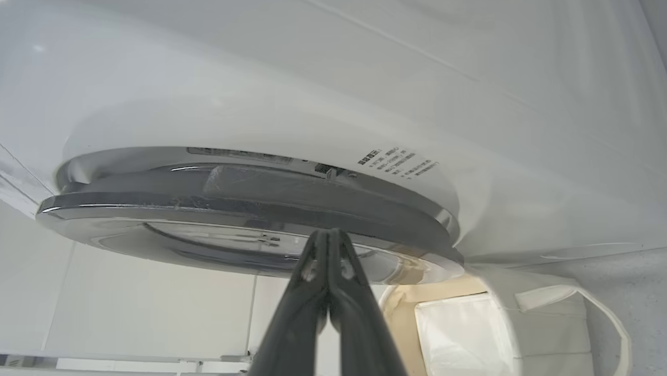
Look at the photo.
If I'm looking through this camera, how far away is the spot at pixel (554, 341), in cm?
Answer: about 45.3 cm
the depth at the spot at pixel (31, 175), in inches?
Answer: about 11.6 in
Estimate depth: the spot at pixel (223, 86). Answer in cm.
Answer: about 16.7 cm
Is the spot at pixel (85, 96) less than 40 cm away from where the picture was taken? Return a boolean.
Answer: true
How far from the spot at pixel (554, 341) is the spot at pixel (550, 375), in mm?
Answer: about 47 mm
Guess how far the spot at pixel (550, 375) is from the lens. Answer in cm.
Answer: about 43.3 cm
